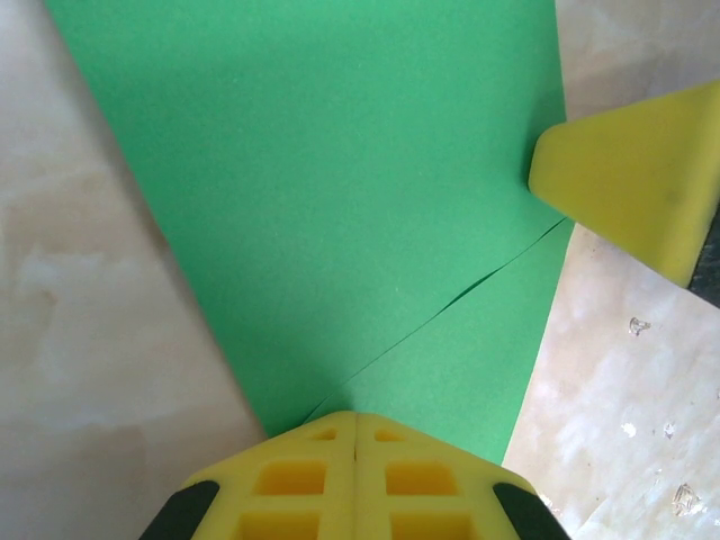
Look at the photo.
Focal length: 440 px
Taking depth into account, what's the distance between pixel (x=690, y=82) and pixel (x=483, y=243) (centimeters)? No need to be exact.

Around 9 centimeters.

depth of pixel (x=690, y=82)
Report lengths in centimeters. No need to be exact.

Around 13 centimeters.

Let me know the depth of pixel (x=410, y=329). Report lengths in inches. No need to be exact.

Around 4 inches.

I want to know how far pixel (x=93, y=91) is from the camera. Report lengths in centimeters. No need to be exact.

Around 6 centimeters.

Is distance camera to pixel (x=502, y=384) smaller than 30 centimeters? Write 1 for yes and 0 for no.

1

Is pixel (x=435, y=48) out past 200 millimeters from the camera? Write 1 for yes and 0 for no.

0

